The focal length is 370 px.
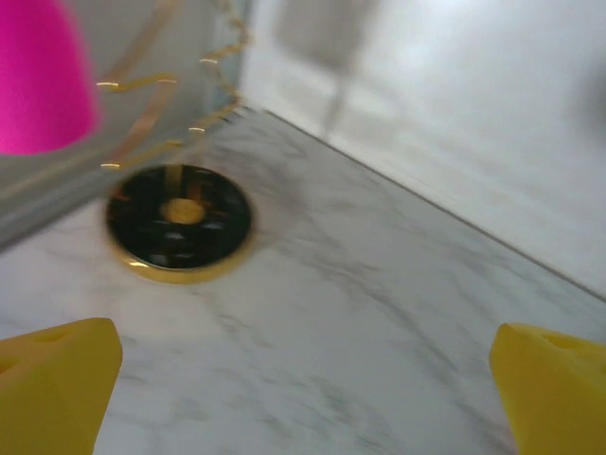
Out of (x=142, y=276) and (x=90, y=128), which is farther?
(x=142, y=276)

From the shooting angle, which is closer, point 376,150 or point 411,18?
point 411,18

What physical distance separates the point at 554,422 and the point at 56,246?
386 millimetres

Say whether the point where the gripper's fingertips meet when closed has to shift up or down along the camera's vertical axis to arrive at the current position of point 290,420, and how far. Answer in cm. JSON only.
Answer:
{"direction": "down", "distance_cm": 12.4}

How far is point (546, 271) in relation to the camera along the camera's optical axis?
512mm

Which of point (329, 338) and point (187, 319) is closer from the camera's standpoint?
point (187, 319)

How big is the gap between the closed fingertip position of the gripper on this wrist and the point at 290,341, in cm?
25.5

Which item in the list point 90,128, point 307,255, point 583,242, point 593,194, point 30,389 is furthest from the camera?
point 583,242

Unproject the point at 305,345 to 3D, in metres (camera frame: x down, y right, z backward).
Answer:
(0.110, 0.003, -0.340)

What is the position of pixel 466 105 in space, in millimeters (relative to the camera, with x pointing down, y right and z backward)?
(-149, 205, -458)

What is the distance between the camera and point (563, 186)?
0.453 metres

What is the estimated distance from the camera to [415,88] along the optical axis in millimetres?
478

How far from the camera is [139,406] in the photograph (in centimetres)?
27.1

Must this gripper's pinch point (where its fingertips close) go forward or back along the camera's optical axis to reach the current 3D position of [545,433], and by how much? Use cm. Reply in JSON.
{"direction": "back", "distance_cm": 2.0}

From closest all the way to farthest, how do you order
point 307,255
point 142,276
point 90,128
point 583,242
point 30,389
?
point 30,389 → point 90,128 → point 142,276 → point 307,255 → point 583,242

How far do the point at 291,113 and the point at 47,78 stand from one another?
425 millimetres

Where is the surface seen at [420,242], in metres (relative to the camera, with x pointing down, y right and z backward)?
(0.021, 0.155, -0.483)

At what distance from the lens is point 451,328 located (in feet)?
1.306

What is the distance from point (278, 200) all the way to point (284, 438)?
26.8cm

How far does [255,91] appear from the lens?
1.973 ft

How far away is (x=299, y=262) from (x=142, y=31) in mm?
314

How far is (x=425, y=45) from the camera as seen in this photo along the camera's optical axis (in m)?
0.444

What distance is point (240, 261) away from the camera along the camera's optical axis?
376 millimetres

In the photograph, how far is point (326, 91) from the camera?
0.541 m

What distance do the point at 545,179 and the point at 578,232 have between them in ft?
0.282

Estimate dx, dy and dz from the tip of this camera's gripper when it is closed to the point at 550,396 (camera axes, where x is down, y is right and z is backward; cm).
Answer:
(0.4, 4.9, 2.2)

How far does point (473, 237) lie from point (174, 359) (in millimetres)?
420
